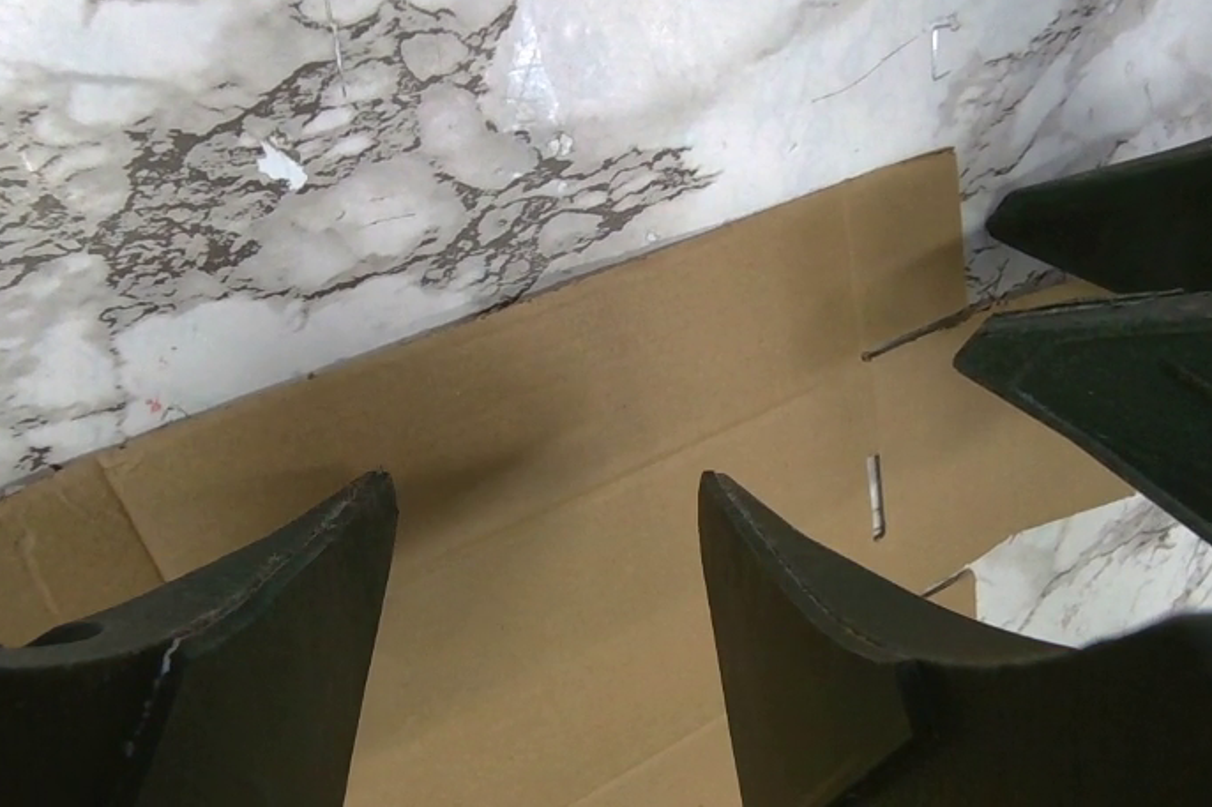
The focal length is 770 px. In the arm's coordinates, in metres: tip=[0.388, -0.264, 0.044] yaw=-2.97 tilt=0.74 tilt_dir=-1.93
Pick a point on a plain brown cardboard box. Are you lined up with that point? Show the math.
Plain brown cardboard box: pixel (545, 419)
Spot straight below the gripper: (500, 450)
Gap right in the picture ~ 0.011 m
Gap up in the picture ~ 0.005 m
Picture right, in the arm's axes = (cos(yaw), sin(yaw)) = (cos(-2.97), sin(-2.97)) = (-0.985, -0.171)
Picture up, in the arm's axes = (-sin(yaw), cos(yaw)) = (0.171, -0.985)
Move = gap right * picture right + gap up * picture up = 0.011 * (-0.985, -0.171) + 0.005 * (0.171, -0.985) = (-0.010, -0.007) m
New position = tip + move = (0.388, -0.264) + (-0.010, -0.007) = (0.378, -0.271) m
Length of the move = sqrt((-0.010)**2 + (-0.007)**2) = 0.012 m
Lined up (within 0.02 m)? 0.012 < 0.02, so yes
